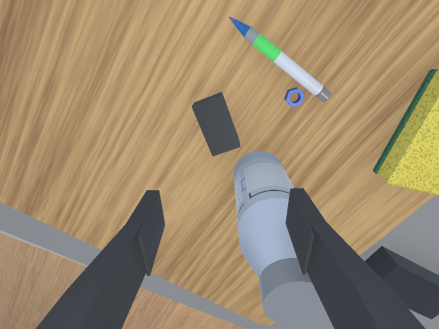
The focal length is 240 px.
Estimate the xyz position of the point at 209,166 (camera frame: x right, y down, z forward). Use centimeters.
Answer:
(-0.9, 0.2, 22.6)

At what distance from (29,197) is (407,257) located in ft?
1.346

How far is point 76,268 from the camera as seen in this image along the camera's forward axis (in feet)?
4.683

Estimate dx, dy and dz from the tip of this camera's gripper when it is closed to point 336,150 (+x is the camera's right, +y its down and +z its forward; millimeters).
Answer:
(103, -35, 94)

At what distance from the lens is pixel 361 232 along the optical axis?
25.5 centimetres

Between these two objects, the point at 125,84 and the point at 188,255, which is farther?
the point at 188,255

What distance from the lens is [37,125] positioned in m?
0.211

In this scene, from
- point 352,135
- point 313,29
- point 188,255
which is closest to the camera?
point 313,29

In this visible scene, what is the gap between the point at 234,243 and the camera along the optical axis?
0.867ft

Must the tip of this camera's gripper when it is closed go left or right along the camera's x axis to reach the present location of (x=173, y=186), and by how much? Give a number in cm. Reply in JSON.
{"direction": "left", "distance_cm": 4.8}

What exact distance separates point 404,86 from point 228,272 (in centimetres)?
25.1

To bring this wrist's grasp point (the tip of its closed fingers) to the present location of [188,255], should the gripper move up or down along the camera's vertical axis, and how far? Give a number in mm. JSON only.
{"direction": "down", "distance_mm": 80}

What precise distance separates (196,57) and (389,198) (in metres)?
0.224

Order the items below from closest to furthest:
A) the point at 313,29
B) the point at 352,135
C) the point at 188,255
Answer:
the point at 313,29
the point at 352,135
the point at 188,255

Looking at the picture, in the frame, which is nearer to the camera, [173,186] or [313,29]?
[313,29]

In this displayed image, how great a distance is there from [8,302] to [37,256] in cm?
50.5

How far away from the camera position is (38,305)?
1.572 meters

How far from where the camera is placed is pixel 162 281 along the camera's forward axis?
0.962 feet

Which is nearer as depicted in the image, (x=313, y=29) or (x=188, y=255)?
(x=313, y=29)

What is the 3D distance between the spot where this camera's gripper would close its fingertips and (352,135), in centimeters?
15.1

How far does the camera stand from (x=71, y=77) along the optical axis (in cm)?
19.5

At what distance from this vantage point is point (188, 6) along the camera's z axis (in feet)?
0.568

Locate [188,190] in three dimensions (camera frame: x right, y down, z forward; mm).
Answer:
(-31, 25, 237)

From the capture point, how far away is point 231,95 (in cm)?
19.9

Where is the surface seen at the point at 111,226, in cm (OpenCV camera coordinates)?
(-11.6, 6.6, 25.7)

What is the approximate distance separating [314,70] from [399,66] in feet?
0.214

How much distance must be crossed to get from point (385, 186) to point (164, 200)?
217 mm
